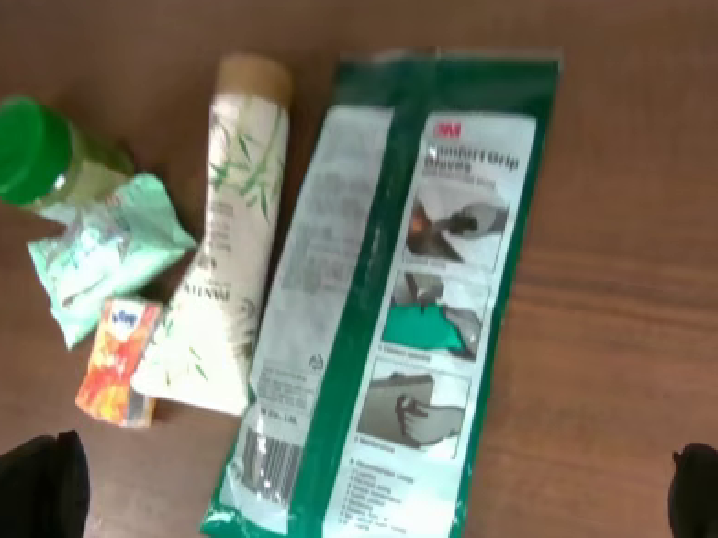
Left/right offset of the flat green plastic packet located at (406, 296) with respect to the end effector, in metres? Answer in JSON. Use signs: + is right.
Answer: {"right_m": 0.02}
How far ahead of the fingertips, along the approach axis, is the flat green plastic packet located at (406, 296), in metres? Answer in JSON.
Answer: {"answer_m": 0.21}
